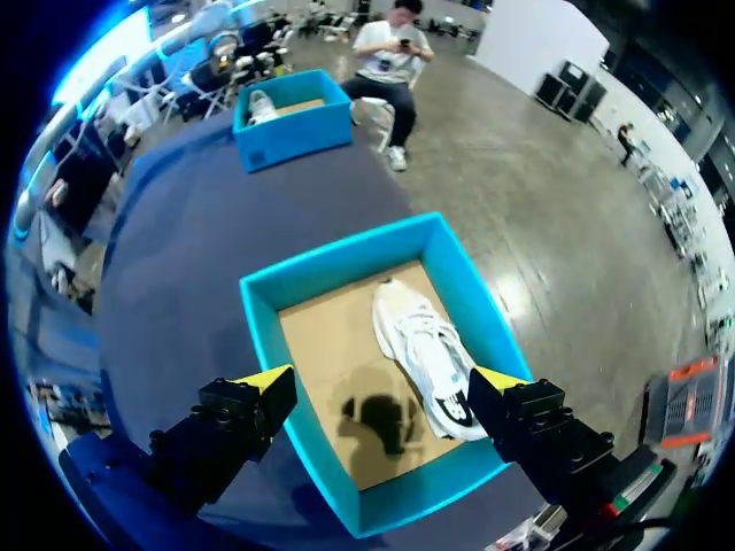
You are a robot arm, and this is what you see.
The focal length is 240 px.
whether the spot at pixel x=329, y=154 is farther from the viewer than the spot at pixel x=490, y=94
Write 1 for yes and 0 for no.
0
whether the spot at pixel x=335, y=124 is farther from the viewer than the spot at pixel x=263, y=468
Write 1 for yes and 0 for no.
1
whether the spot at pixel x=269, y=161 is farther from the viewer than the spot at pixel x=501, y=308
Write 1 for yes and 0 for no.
0
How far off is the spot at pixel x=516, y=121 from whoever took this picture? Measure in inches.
About 95.8 inches.
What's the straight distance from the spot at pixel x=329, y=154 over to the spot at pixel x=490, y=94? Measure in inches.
About 154.6 inches.
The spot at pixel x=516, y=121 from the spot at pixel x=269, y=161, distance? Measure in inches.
About 135.9 inches.
